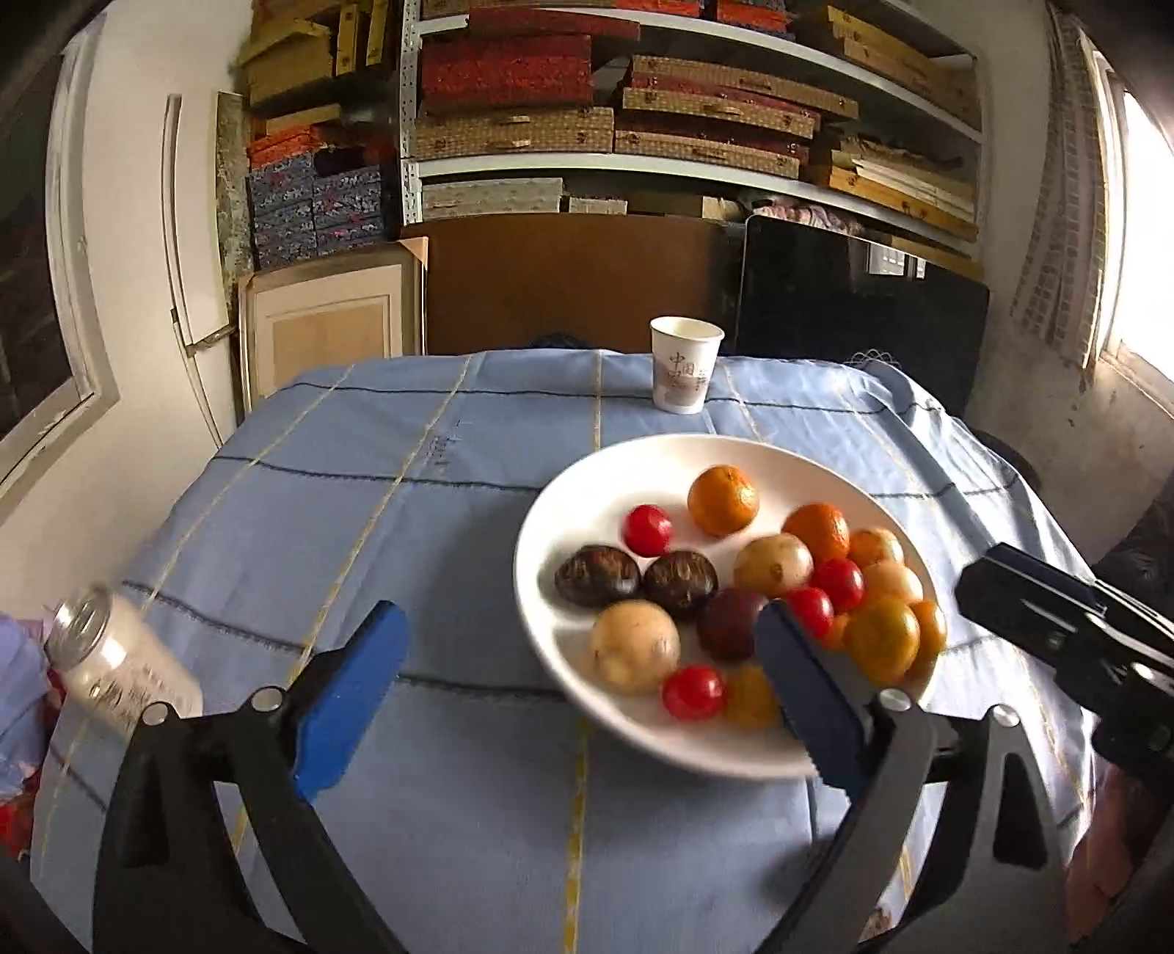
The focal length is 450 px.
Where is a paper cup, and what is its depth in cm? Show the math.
Pixel: (686, 364)
Edges: (652, 365), (715, 365)
Size in pixels = 715 - 652 = 63 px
Physical size ≈ 6.1 cm
Depth = focal length * physical size / size in pixels = 450 * 6.1 / 63 = 43.6 cm
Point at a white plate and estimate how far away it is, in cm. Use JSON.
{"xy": [557, 514], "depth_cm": 27.2}
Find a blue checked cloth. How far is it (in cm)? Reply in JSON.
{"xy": [366, 478], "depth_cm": 34.5}
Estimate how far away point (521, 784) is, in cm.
16.8
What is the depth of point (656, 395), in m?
0.453
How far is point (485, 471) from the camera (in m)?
0.356
